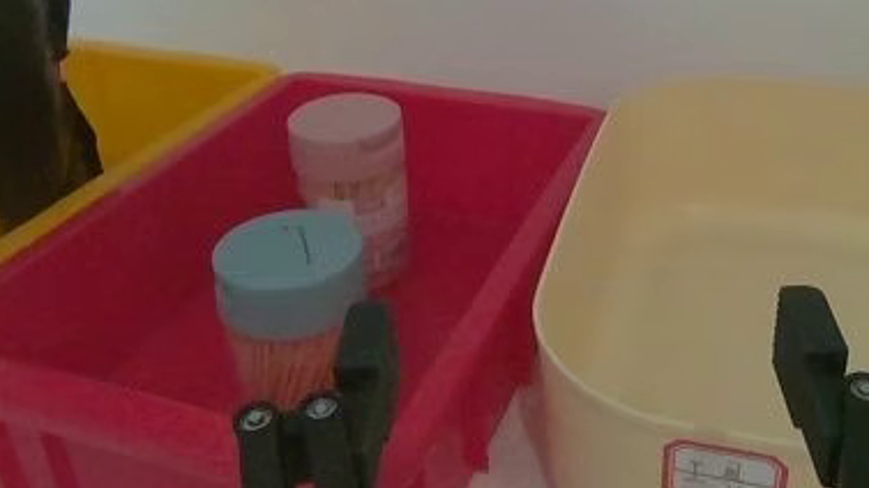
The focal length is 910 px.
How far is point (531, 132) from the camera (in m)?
0.442
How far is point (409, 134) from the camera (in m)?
0.462
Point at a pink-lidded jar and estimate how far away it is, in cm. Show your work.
Pixel: (349, 164)
Edge pixels: (301, 194), (407, 188)
Apparent size = √((407 − 301)² + (194 − 188)²) = 106 px
Real size ≈ 4.6 cm
Depth = focal length × real size / apparent size = 910 × 4.6 / 106 = 39.5 cm
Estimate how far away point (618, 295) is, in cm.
41.6
